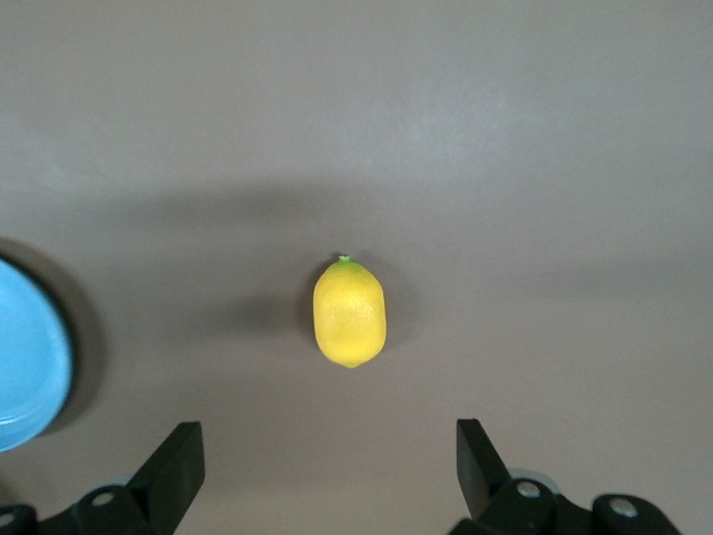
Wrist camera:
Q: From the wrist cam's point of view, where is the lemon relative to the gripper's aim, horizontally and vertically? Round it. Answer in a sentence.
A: Getting the TCP in line with the lemon takes 1 cm to the right and 1 cm up.
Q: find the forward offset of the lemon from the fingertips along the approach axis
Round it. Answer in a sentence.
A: Projected onto the approach axis, the distance from the fingertips to the lemon comes to 17 cm.
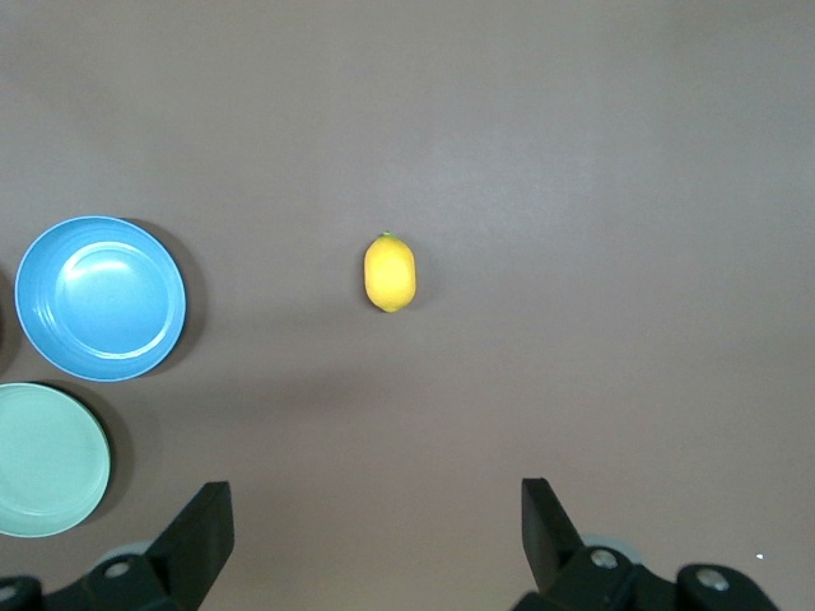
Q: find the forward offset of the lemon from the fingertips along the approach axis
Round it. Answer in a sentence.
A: Projected onto the approach axis, the distance from the fingertips to the lemon comes to 39 cm.
